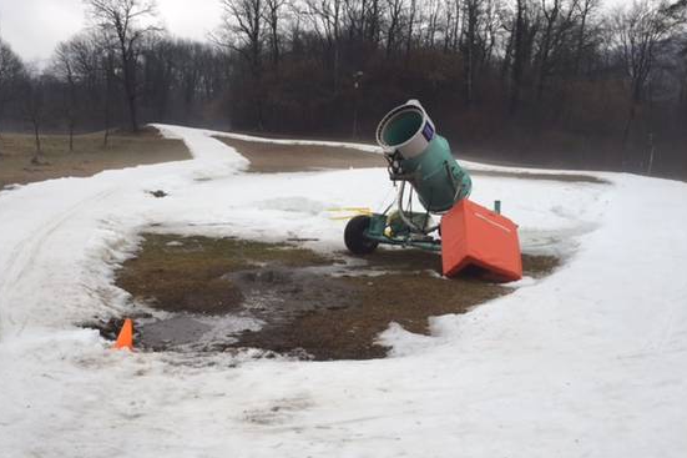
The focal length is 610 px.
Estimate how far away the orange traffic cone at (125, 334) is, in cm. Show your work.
Opposite edges: (126, 318), (123, 349)
Physical size ≈ 30.8 cm
Size in pixels = sqrt((126 - 123)^2 + (349 - 318)^2) = 31 px
Distance from the camera = focal length * physical size / size in pixels = 610 * 30.8 / 31 = 606.1 cm
